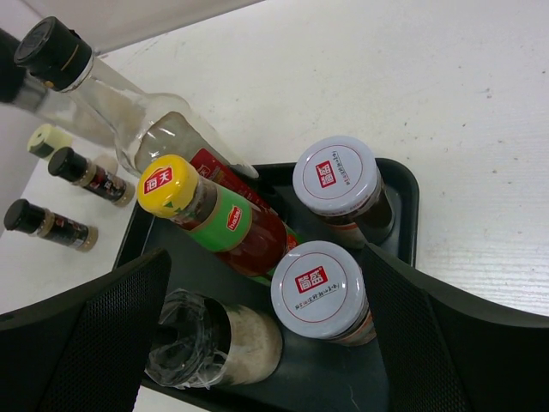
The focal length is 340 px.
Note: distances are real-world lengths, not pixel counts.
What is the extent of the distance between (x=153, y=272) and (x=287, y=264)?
114mm

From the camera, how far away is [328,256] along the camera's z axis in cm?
21.8

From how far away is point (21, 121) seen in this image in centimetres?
69.8

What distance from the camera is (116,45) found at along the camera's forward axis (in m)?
0.743

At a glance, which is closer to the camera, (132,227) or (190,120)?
(190,120)

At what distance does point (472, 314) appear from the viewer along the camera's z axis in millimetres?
71

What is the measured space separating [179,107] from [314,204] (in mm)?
112

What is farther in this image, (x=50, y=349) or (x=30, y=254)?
(x=30, y=254)

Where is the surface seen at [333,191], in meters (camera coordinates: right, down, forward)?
(0.040, -0.012, 0.237)

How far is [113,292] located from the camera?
3.84 inches

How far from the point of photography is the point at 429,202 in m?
0.300

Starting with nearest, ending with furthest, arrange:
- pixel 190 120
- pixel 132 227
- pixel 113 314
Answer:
pixel 113 314 < pixel 190 120 < pixel 132 227

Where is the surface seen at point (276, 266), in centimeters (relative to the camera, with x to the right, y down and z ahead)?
(0.0, 4.2, 24.7)

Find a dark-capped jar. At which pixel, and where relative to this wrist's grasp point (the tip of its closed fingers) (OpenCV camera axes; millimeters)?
(86, 178), offset (-238, -59, 279)

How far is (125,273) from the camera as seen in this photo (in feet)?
0.360

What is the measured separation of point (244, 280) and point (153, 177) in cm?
19.8

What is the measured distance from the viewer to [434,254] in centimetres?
28.1

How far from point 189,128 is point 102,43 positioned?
713 millimetres
